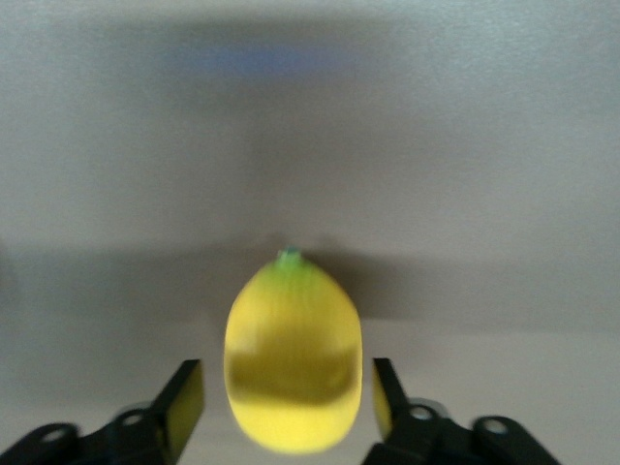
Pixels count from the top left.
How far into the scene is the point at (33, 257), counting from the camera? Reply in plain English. Measured from the camera, the point at (33, 257) is 21.4 cm away.
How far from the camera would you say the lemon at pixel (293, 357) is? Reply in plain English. The lemon at pixel (293, 357) sits 15.2 cm from the camera.
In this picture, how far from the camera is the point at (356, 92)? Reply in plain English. The picture puts the point at (356, 92) at a depth of 15.8 cm.
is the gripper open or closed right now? it's open, with a gap between the two fingers.
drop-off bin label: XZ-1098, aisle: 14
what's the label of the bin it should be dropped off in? the drop-off bin label is XZ-1098.
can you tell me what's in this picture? a yellow, lemon-like fruit with a green tip sits on a plain greyish surface between two black gripper fingers.
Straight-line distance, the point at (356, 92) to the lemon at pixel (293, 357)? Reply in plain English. The point at (356, 92) and the lemon at pixel (293, 357) are 11.3 cm apart.
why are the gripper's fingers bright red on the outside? they're not red, the fingers are mostly black.
